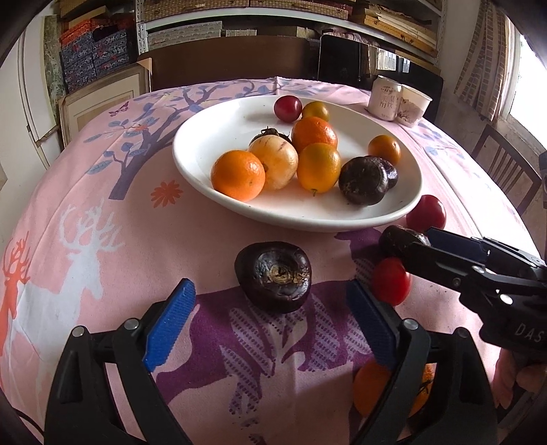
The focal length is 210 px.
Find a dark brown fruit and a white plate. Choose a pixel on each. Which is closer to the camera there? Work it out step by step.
Dark brown fruit: at (273, 277), depth ≈ 11.1 cm
White plate: at (212, 144), depth ≈ 20.8 cm
Comparison: 11.1 < 20.8
Closer to the camera: dark brown fruit
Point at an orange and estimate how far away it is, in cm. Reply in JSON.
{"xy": [371, 387], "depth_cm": 6.8}
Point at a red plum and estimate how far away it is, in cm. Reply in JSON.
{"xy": [427, 216], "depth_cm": 14.1}
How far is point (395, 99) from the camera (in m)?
0.307
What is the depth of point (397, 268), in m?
0.114
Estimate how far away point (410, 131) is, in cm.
32.3
